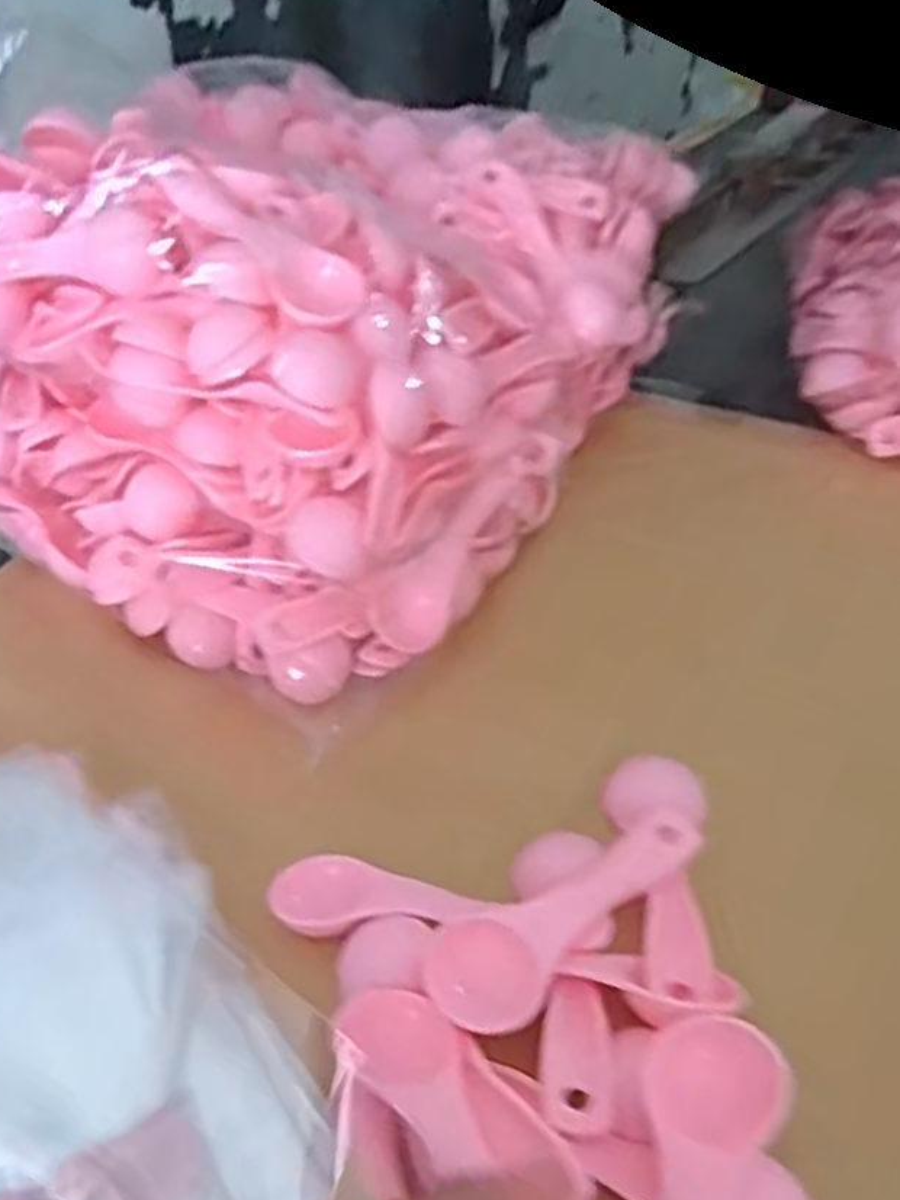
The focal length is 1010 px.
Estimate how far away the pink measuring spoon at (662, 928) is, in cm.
34.2
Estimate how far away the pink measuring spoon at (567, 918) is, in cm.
32.5
